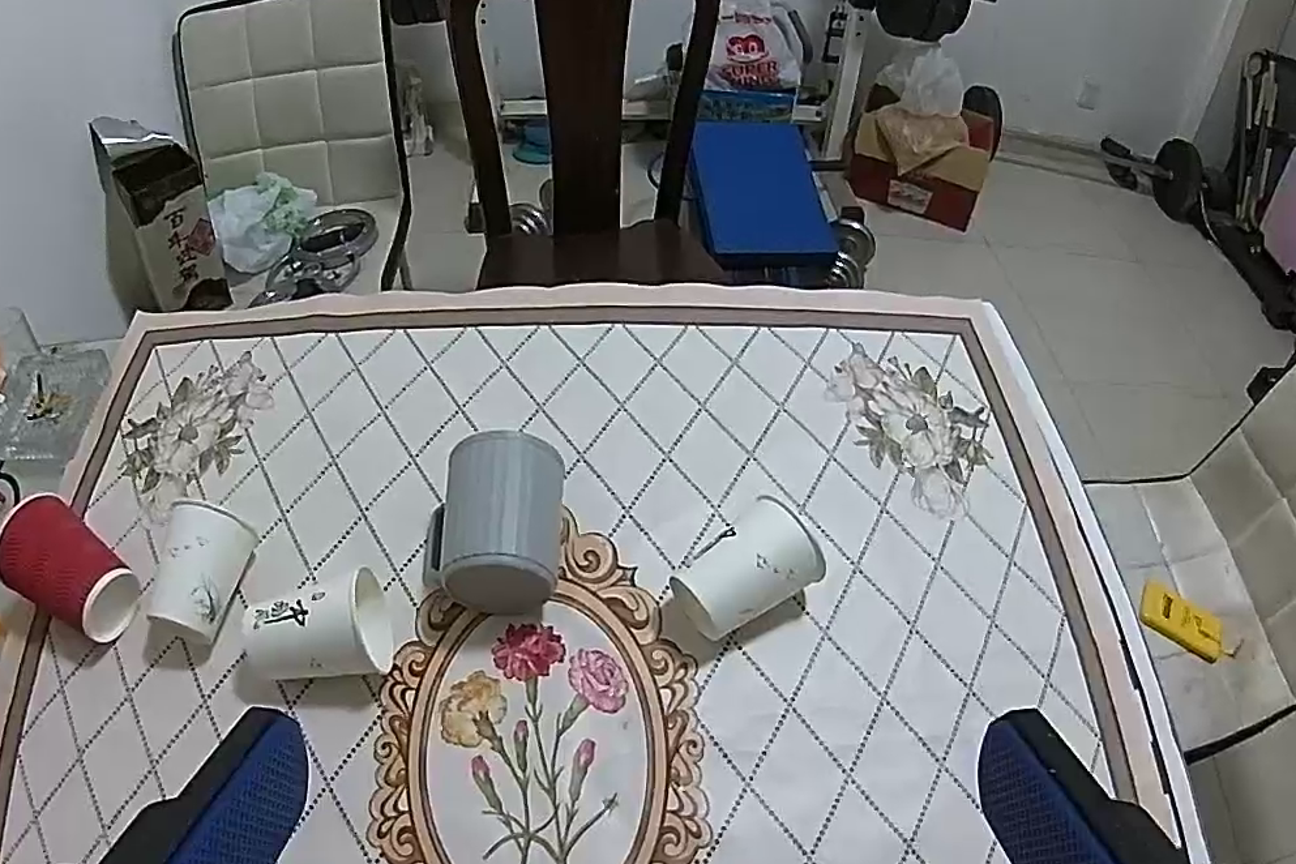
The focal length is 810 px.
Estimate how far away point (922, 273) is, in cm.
202.7
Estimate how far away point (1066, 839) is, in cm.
8.6
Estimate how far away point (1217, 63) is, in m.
2.089
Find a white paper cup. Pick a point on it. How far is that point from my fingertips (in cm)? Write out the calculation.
Where the fingertips would meet: at (646, 707), depth: about 12.9 cm
White paper cup: at (768, 561), depth: about 53.1 cm
Forward = object depth - fingertip depth = 53.1 - 12.9 = 40.2 cm
Right of the fingertips: about 8.4 cm
Down from the fingertips: about 1.4 cm
Distance = sqrt(forward^2 + right^2 + down^2) = sqrt(40.2^2 + 8.4^2 + 1.4^2) = 41.1 cm
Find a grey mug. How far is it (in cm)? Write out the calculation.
Pixel: (492, 548)
Edges: (487, 612), (504, 430)
Span in pixels = sqrt((504 - 487)^2 + (612 - 430)^2) = 183 px
Physical span: about 12.6 cm
Depth = focal length * physical span / span in pixels = 810 * 12.6 / 183 = 55.8 cm
